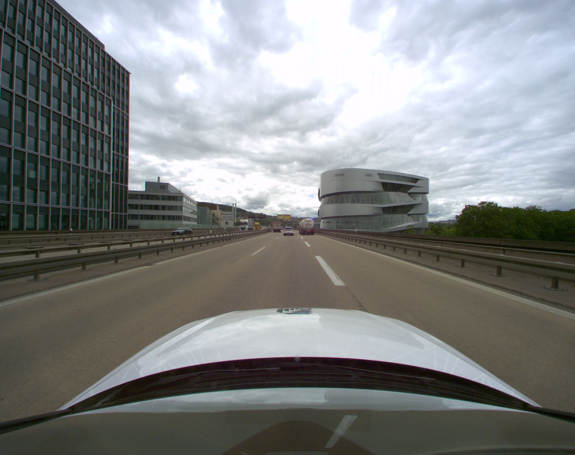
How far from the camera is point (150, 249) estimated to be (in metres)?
10.4

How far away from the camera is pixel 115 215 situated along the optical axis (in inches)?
2402

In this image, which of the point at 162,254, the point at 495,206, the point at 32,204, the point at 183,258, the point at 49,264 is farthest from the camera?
the point at 495,206

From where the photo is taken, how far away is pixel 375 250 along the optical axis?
1338 cm

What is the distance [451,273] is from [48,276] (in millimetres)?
12479

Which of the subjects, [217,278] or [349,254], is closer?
[217,278]

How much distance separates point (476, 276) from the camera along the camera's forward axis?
6178 millimetres

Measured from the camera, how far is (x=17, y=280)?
5.96 meters

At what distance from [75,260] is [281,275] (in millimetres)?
6517

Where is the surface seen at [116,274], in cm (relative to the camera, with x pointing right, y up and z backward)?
(-588, -161, -723)

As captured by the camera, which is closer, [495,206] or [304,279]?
[304,279]

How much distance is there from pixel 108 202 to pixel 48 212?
38.6ft

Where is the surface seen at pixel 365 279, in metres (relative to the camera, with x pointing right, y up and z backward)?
(2.17, -1.54, -6.34)

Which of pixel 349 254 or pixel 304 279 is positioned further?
pixel 349 254

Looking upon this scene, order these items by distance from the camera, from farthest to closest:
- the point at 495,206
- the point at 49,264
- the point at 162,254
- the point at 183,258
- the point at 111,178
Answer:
the point at 495,206 > the point at 111,178 > the point at 162,254 > the point at 183,258 > the point at 49,264

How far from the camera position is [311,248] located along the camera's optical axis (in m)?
16.0

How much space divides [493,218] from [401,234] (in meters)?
92.7

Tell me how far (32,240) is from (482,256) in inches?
1166

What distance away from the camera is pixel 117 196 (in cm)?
6143

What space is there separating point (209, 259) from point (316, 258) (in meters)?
5.23

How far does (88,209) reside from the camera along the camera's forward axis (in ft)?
146

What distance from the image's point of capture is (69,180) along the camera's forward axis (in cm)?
4105

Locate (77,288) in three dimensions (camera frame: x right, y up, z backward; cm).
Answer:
(-558, -161, -562)
